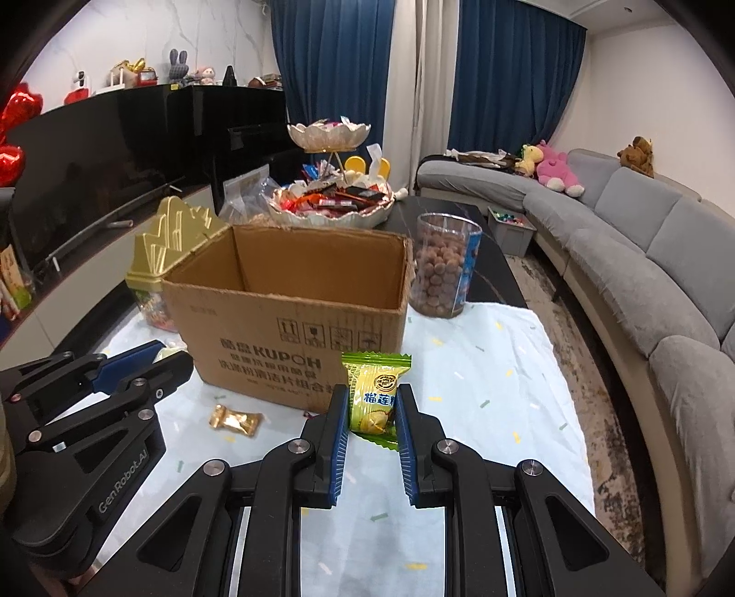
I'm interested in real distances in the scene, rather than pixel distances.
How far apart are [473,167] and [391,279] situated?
6.014ft

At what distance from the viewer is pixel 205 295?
8.25 inches

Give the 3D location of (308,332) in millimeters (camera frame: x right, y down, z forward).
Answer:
(-48, 12, 212)

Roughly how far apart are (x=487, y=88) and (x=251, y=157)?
2.092 m

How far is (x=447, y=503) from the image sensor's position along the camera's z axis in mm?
60

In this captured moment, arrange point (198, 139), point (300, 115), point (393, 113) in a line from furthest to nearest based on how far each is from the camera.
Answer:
point (300, 115) > point (393, 113) > point (198, 139)

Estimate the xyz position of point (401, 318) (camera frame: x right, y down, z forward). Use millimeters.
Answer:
(20, 2, 196)

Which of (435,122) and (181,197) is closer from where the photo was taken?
(181,197)

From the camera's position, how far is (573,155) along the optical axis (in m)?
1.759

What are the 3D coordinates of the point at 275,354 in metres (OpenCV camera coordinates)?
(-0.084, 0.034, 0.237)

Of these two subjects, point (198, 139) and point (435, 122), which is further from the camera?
point (435, 122)

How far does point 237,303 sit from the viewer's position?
0.208 meters

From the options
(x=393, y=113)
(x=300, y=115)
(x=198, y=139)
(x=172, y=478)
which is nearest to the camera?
(x=172, y=478)

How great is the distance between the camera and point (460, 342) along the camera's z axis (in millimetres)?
390

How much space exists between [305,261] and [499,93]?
272.0cm

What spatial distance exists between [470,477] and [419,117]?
2.677m

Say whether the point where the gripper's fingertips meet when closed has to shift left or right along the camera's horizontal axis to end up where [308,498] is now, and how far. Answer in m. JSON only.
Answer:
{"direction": "left", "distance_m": 0.017}

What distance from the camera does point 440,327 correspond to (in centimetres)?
41.4

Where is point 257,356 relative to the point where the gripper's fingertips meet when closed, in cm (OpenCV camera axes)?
(-10.6, 0.1, 11.5)

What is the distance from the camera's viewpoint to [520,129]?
193.0 cm

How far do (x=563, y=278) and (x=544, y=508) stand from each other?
142.7 centimetres

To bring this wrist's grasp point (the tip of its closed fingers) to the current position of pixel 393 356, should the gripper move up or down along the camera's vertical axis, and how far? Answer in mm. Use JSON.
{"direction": "up", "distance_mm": 19}

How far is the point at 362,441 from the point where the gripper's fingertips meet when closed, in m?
0.168

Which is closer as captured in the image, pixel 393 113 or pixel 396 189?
pixel 393 113

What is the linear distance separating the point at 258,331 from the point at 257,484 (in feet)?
0.591

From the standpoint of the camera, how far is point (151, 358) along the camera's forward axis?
130 millimetres

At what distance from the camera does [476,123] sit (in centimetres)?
203.7
